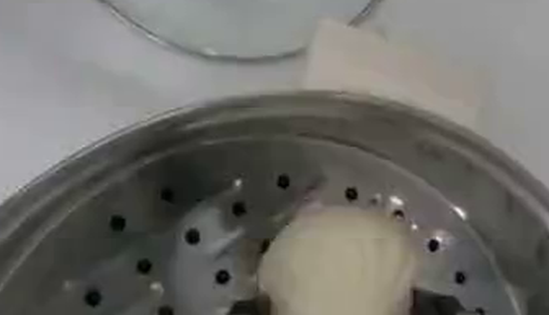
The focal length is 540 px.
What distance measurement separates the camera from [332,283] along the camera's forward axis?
0.189 metres

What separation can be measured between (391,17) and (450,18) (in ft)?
0.175

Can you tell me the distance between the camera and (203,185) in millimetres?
238

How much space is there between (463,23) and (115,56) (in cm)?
28.1

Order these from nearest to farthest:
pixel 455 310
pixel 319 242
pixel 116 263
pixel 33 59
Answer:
pixel 455 310, pixel 319 242, pixel 116 263, pixel 33 59

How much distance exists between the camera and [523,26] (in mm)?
453

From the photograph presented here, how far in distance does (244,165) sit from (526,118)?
314 millimetres

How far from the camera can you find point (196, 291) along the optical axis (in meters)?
0.237

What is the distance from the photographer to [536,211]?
202 millimetres

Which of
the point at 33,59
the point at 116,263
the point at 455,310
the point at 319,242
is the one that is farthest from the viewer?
the point at 33,59

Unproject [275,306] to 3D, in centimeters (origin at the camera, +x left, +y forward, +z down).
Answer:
(-0.1, 19.2, 5.4)

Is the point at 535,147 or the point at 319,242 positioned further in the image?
the point at 535,147

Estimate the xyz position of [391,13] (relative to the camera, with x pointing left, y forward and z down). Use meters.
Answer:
(-0.096, 0.434, -0.117)

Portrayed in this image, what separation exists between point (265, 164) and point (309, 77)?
4.5 centimetres

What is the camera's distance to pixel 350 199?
239 millimetres

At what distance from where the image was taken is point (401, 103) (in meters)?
0.207

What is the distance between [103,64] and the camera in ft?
1.298

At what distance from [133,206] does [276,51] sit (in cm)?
21.6

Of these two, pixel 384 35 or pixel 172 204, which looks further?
pixel 384 35

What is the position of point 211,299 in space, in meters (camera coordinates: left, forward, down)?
(0.028, 0.238, 0.063)

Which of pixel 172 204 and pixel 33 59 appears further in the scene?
pixel 33 59

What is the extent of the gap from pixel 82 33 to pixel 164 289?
23.4 centimetres

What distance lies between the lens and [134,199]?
23.2cm
